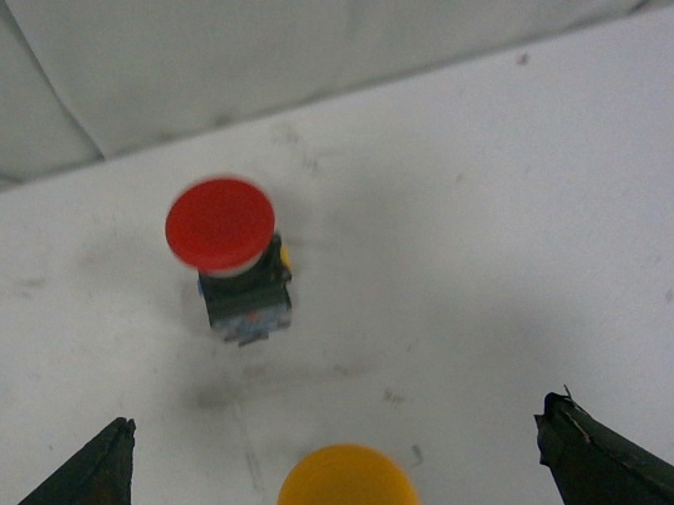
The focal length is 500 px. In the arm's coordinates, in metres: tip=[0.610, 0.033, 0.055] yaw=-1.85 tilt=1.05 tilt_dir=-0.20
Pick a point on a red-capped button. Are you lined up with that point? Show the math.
Red-capped button: at (229, 255)
Where the gripper would land if lowered vertically: (325, 463)
Error right in the picture ≈ -0.030 m
Error up in the picture ≈ 0.067 m
Picture right, in the arm's axes = (cos(yaw), sin(yaw)) = (cos(-1.85), sin(-1.85)) = (-0.276, -0.961)
Picture up, in the arm's axes = (-sin(yaw), cos(yaw)) = (0.961, -0.276)
Move = error right × picture right + error up × picture up = -0.030 × (-0.276, -0.961) + 0.067 × (0.961, -0.276) = (0.073, 0.010) m
New position = tip + move = (0.610, 0.033) + (0.073, 0.010) = (0.683, 0.043) m
Length of the move = √(0.073² + 0.010²) = 0.074 m
Lined up (within 0.02 m)? 0.074 ≥ 0.02, so no
